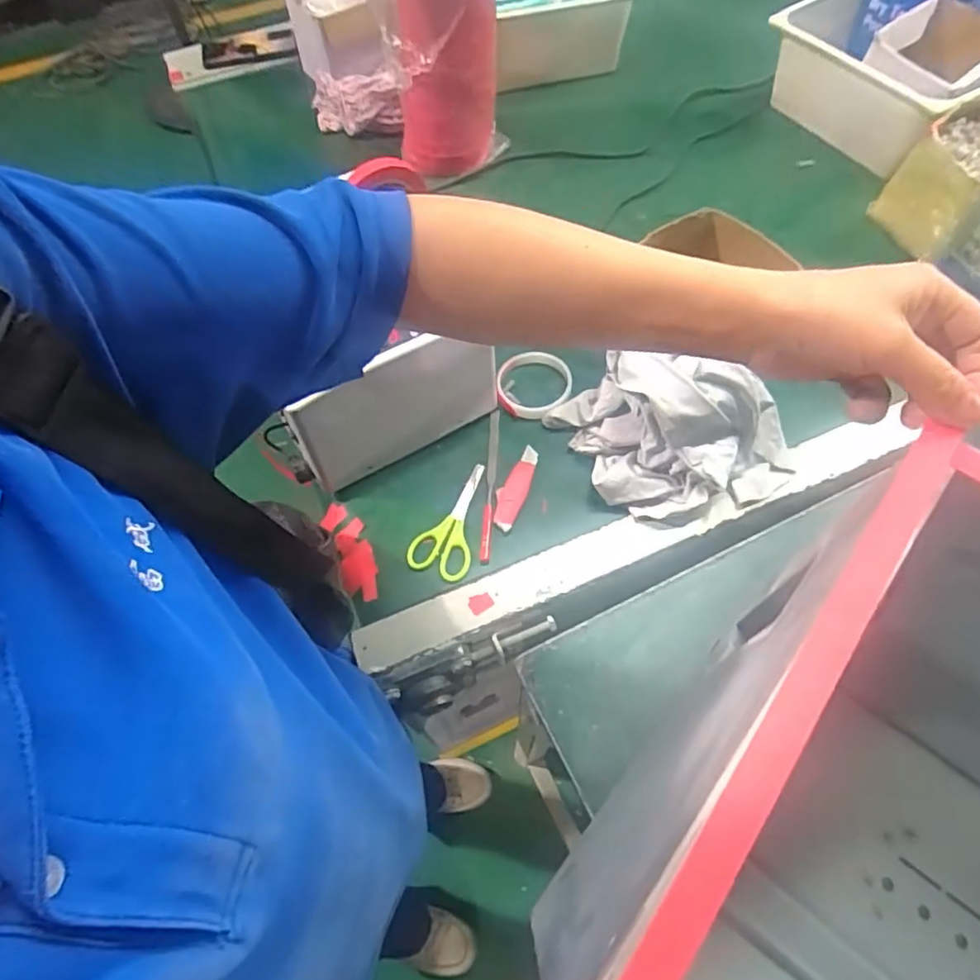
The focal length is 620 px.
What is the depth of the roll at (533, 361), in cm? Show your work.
Edge pixels: (495, 384), (572, 384)
Actual span across the line of sight ~ 8.7 cm
Span in the image = 572 - 495 = 77 px
Depth = focal length * actual span / span in the image = 620 * 8.7 / 77 = 70.1 cm
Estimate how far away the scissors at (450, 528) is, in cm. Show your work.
Edge pixels: (476, 465), (458, 581)
Actual span across the line of sight ~ 11.8 cm
Span in the image = sqrt((476 - 458)**2 + (581 - 465)**2) = 117 px
Depth = focal length * actual span / span in the image = 620 * 11.8 / 117 = 62.5 cm
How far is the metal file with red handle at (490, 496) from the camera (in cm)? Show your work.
Edge pixels: (495, 409), (484, 564)
Actual span across the line of sight ~ 16.1 cm
Span in the image = sqrt((495 - 484)**2 + (564 - 409)**2) = 155 px
Depth = focal length * actual span / span in the image = 620 * 16.1 / 155 = 64.4 cm
